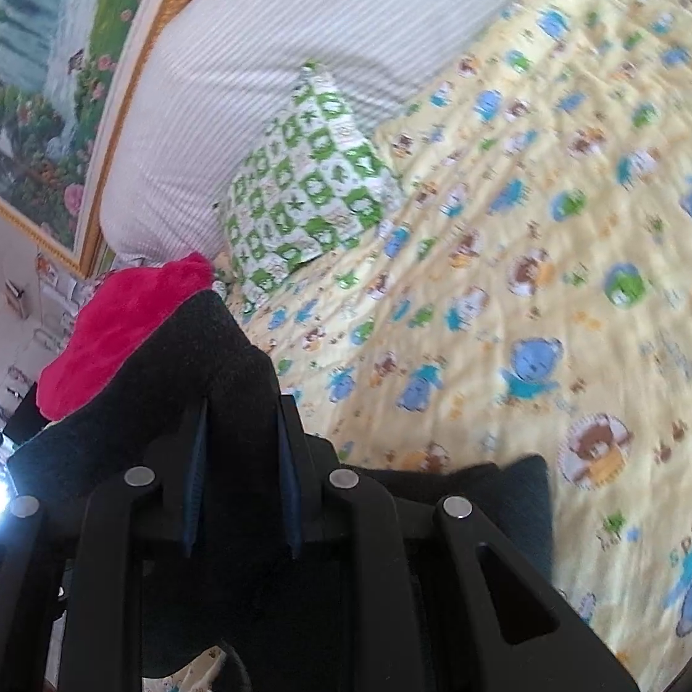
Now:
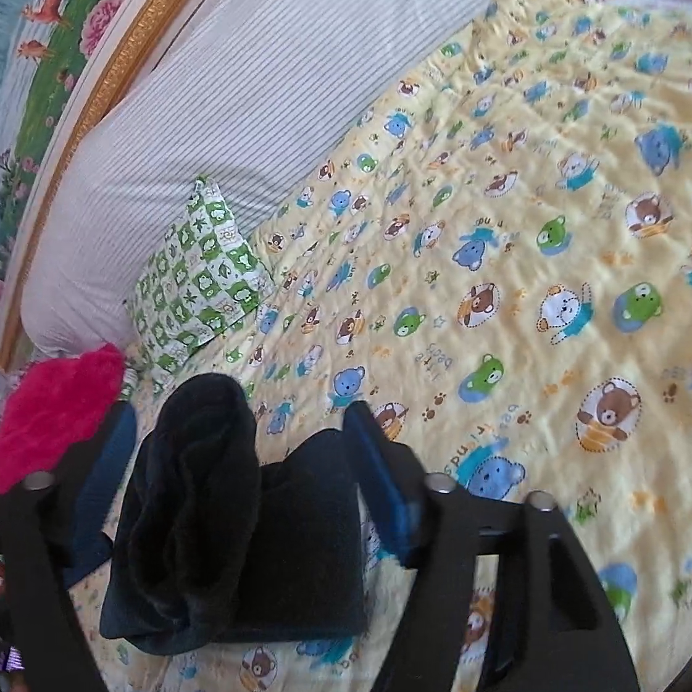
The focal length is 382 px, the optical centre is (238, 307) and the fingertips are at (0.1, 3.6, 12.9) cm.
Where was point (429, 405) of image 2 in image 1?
[665, 437]
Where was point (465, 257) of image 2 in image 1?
out of view
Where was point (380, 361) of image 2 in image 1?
[586, 337]
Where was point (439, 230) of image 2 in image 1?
[653, 160]
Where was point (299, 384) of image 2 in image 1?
[452, 341]
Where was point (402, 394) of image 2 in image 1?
[623, 404]
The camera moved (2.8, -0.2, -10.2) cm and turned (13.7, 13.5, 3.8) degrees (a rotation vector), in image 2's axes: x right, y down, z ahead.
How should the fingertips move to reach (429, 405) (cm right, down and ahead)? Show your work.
Match in image 1: (665, 437)
Lens distortion: too large to triangulate
Depth by eye: about 18.1 cm
Right of the camera: about 10.3 cm
Down from the camera: about 5.3 cm
From the fingertips = (right, down, depth) - fingertips = (10.3, 5.3, 18.1) - (0.1, 3.6, 12.9) = (10.2, 1.7, 5.2) cm
Between the fingers? no
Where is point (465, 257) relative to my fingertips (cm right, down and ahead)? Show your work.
Match in image 1: out of view, so can't triangulate
Depth by eye: about 22.0 cm
Right of the camera: about 15.2 cm
Down from the camera: about -3.3 cm
From the fingertips = (right, down, depth) - fingertips = (15.2, -3.3, 22.0) - (0.1, 3.6, 12.9) = (15.1, -6.9, 9.1) cm
Between the fingers? no
